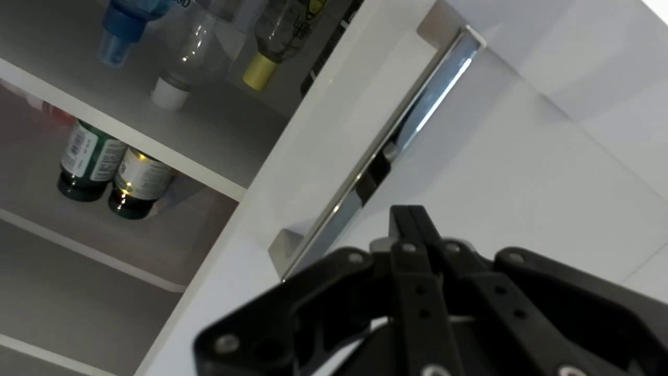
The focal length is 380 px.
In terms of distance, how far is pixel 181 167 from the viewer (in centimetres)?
33.1

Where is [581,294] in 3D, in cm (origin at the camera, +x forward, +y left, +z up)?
(10.4, -6.6, -2.9)

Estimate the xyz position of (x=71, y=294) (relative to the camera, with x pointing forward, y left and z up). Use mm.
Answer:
(461, 319, -127)

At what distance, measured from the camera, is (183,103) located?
1.250 ft

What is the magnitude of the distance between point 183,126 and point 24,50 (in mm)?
129

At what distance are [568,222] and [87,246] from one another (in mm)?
477

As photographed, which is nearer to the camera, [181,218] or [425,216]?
[425,216]

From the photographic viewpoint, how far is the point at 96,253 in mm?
412

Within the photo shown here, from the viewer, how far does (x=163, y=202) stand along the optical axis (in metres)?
0.440

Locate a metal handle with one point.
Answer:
[380, 164]

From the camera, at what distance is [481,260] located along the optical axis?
123 mm

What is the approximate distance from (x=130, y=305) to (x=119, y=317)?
0.073 feet

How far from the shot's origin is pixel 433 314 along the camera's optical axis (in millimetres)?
88

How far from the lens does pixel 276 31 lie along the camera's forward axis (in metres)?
0.369

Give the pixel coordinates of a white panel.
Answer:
(511,172)

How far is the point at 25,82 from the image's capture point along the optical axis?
288 mm

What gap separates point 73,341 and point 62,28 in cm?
32.9
